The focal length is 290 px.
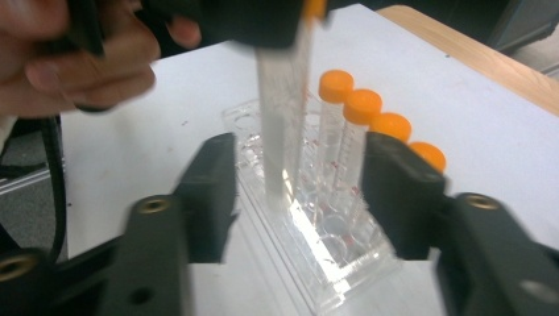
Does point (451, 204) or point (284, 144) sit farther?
point (284, 144)

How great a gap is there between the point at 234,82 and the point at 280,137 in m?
0.296

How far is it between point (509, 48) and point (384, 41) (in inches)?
60.20

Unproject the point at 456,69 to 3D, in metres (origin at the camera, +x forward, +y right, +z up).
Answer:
(0.377, 0.235, 0.118)

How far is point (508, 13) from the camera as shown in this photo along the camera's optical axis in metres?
1.189

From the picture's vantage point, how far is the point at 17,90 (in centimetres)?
14.1

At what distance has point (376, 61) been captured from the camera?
0.395m

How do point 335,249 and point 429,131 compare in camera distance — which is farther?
point 429,131

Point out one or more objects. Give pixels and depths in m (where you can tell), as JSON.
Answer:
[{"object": "clear tube", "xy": [282, 124]}, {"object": "white worktop", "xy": [164, 132], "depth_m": 0.323}, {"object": "transparent rack", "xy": [310, 262]}]

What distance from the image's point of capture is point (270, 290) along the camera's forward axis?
21.2cm

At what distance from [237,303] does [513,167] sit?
28.0 cm

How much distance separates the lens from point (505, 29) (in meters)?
1.286

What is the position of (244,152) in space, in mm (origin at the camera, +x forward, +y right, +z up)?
(216, -26, 4)

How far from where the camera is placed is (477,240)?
0.056 meters

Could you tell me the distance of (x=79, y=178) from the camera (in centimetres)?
28.5

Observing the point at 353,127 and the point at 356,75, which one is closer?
the point at 353,127

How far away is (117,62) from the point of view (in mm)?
131

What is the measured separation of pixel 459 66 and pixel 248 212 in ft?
1.121
